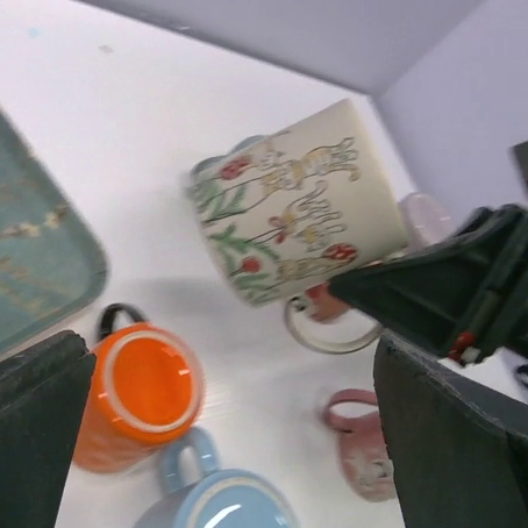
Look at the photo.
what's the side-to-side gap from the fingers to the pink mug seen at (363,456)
Right 11.9 centimeters.
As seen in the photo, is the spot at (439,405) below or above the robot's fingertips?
Below.
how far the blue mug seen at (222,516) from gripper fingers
21.5 centimeters.
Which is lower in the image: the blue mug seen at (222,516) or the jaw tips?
The blue mug seen at (222,516).
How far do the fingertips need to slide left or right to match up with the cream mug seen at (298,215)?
Right 3.4 centimeters.
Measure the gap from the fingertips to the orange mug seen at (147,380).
19.9 centimeters.
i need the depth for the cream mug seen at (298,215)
29.4 centimeters.
